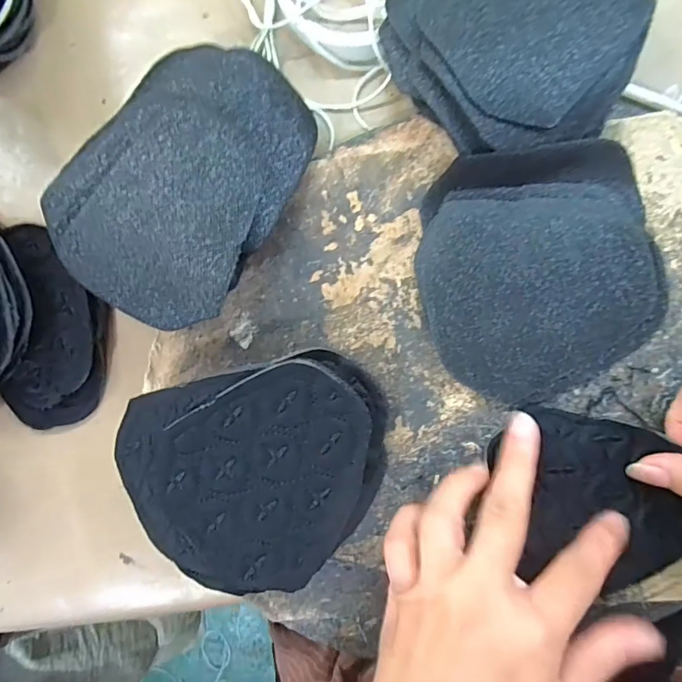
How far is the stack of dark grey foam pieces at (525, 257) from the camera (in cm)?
23.5
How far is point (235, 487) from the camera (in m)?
0.223
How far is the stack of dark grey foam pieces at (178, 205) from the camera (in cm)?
24.4
